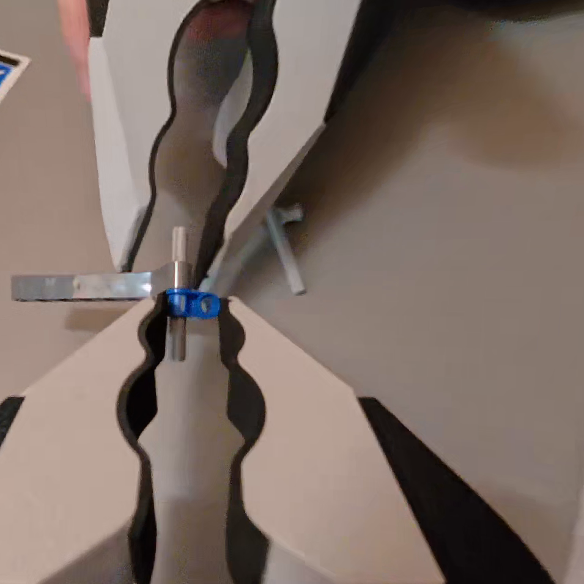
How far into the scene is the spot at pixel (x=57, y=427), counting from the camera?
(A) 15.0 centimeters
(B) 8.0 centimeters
(B)

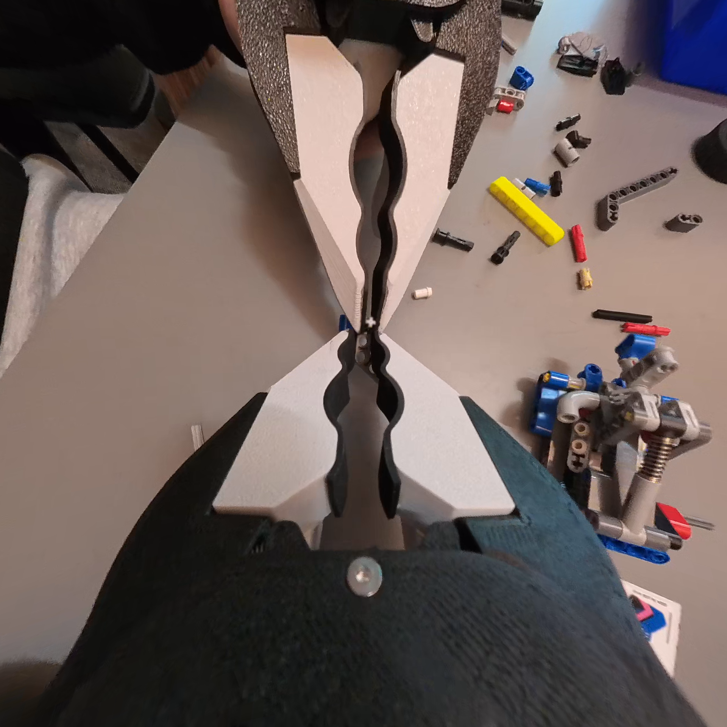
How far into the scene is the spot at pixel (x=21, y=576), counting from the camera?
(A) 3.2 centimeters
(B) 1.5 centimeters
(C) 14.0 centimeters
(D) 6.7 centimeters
(C)

